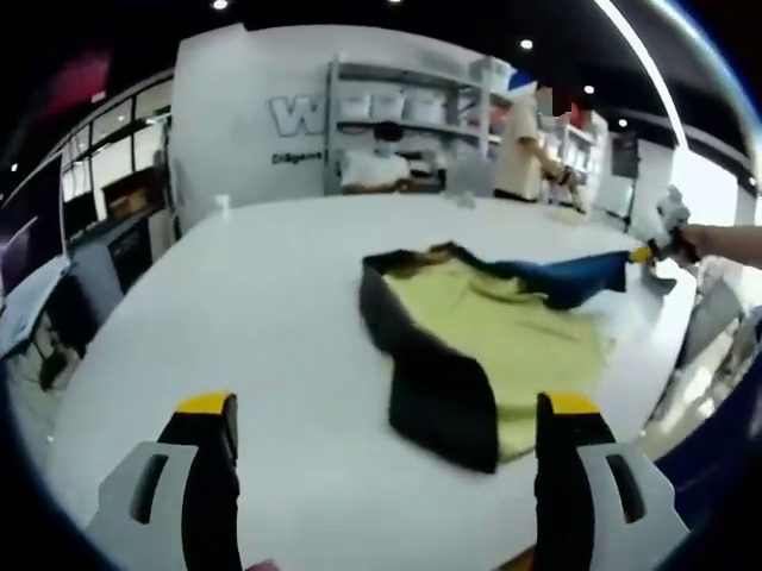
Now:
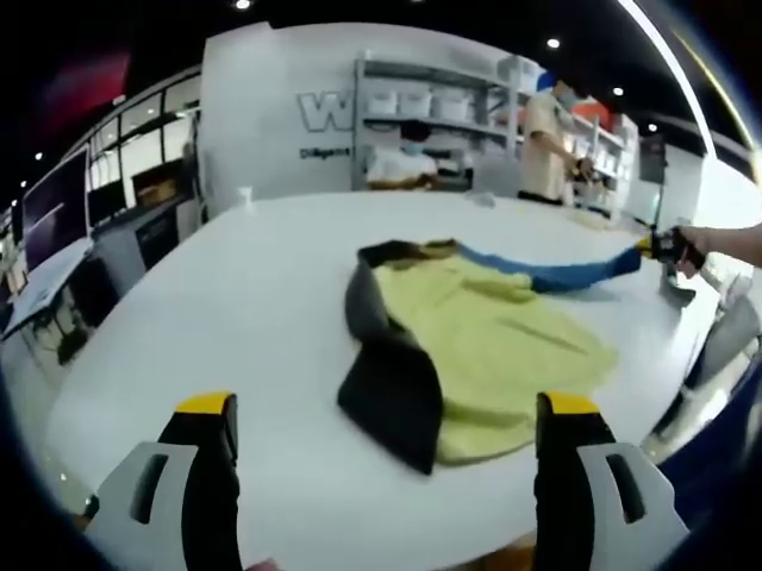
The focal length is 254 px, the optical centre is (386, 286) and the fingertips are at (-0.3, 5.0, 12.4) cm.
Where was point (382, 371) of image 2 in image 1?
[425, 382]
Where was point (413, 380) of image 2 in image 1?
[462, 386]
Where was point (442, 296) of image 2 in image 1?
[454, 300]
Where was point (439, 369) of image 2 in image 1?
[488, 374]
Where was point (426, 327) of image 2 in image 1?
[450, 332]
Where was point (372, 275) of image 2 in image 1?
[385, 283]
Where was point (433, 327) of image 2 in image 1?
[456, 331]
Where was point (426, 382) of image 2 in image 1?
[477, 387]
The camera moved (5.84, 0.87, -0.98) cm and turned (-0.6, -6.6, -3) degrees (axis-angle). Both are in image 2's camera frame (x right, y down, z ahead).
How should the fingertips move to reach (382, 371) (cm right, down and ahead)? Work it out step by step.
Same point in image 1: (425, 382)
Lens distortion: small
Corrected for the turn = (425, 382) rotated by (0.6, 6.6, 3) degrees = (450, 384)
Disparity in x = 450 − 382 = 68 px
Pixels from centre = 450 − 386 = 64 px
Depth = (focal length × move right − pixels from centre × move ahead) ÷ disparity = (254 × 5.84 − 64 × (-0.98)) ÷ 68 = (1483.36 − (-62.72)) ÷ 68 = 1546.08 ÷ 68 = 22.7 cm
Right of the camera ≈ -0.4 cm
Down from the camera ≈ 7.9 cm
Offset = (right, down, depth) − fingertips = (-0.4, 7.9, 22.7) − (-0.3, 5.0, 12.4) = (-0.1, 2.9, 10.3) cm
Between the fingers? no
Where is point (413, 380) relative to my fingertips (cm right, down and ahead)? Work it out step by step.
Same point in image 1: (462, 386)
Lens distortion: small
Corrected for the turn = (462, 386) rotated by (0.6, 6.6, 3) degrees = (489, 392)
Disparity in x = 489 − 413 = 76 px
Pixels from centre = 489 − 386 = 103 px
Depth = (focal length × move right − pixels from centre × move ahead) ÷ disparity = (254 × 5.84 − 103 × (-0.98)) ÷ 76 = (1483.36 − (-100.94)) ÷ 76 = 1584.3 ÷ 76 = 20.8 cm
Right of the camera ≈ 2.3 cm
Down from the camera ≈ 8.1 cm
Offset = (right, down, depth) − fingertips = (2.3, 8.1, 20.8) − (-0.3, 5.0, 12.4) = (2.6, 3.1, 8.4) cm
Between the fingers? no
